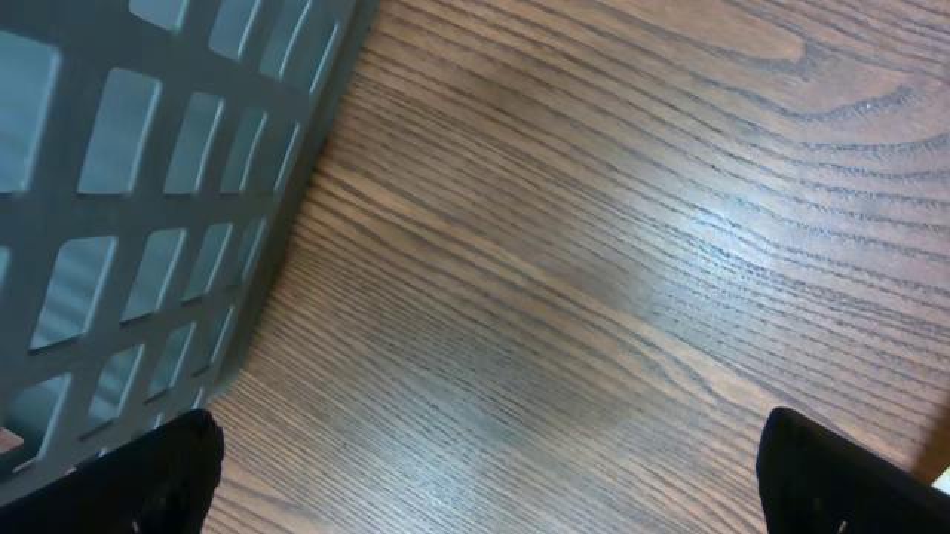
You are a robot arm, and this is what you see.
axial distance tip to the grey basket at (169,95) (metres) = 0.058
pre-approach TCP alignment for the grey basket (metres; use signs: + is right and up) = -0.078, 0.058
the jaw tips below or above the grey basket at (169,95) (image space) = below
